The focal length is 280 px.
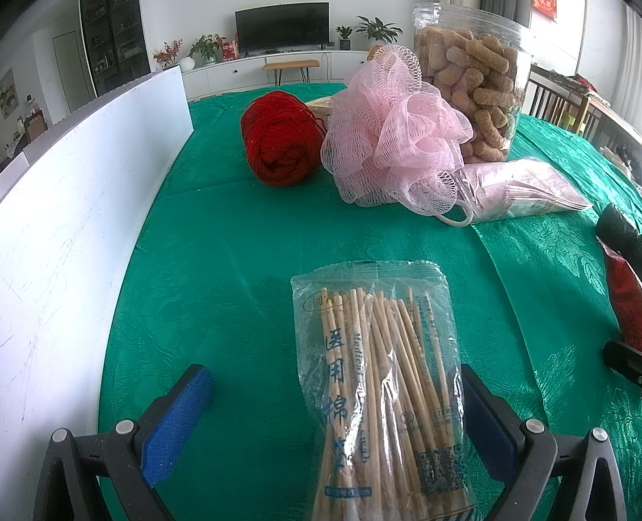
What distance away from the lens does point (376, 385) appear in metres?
0.082

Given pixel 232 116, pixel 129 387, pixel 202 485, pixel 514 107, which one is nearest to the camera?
pixel 202 485

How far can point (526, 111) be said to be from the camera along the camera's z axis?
5.221 feet

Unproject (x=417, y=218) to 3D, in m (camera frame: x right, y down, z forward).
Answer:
(0.063, -0.029, 0.174)

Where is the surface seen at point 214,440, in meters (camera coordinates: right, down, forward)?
(-0.045, 0.073, 0.089)

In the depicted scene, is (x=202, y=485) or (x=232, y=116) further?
(x=232, y=116)

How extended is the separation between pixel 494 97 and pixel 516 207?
0.312 ft

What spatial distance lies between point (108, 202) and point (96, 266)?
45 millimetres

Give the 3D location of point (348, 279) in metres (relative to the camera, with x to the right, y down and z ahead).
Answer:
(0.012, 0.008, 0.118)

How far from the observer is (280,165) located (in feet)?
0.589

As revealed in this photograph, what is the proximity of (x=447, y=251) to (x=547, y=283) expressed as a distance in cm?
7.6

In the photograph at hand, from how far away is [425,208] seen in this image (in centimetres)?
15.3

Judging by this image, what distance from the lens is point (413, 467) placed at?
62 millimetres

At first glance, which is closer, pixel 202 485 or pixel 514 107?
pixel 202 485

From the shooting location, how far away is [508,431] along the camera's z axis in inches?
2.11

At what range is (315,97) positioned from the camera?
14.69 inches

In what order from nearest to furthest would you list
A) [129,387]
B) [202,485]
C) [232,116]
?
[202,485], [129,387], [232,116]

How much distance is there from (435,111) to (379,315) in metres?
0.114

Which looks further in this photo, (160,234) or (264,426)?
(160,234)

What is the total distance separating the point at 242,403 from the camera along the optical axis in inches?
3.98

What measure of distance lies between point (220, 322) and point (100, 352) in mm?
76

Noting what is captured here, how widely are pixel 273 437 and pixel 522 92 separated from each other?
0.977 feet

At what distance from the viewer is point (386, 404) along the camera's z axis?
0.253 feet
